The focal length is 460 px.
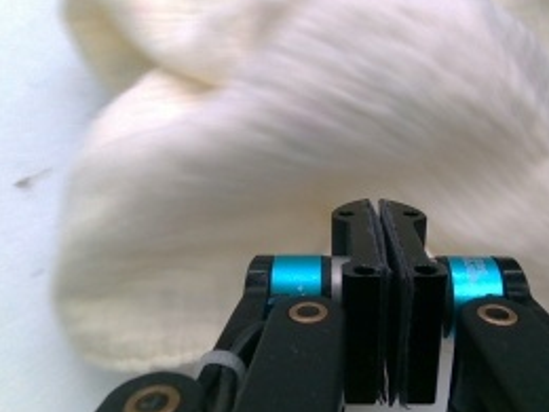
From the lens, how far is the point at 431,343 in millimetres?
77

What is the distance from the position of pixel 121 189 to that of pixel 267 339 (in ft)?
0.21

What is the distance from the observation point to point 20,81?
23.6 cm

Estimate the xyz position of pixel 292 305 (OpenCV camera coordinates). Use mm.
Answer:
(3, 16, 74)

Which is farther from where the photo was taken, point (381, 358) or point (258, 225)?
point (258, 225)

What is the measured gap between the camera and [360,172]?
12.4 centimetres

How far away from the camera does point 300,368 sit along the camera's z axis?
2.36 inches

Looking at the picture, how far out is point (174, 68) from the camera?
15.8 centimetres

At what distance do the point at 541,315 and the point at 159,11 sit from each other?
0.497 ft

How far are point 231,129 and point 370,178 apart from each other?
0.04 m

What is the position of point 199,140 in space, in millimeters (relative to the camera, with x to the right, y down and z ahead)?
(-17, -15, 109)

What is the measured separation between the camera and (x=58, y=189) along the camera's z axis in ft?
0.66

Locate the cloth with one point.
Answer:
(326,144)

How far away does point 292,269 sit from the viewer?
3.38 inches

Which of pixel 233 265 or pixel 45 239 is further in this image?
pixel 45 239

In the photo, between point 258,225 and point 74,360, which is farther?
point 74,360

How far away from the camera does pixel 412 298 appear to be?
0.248 ft
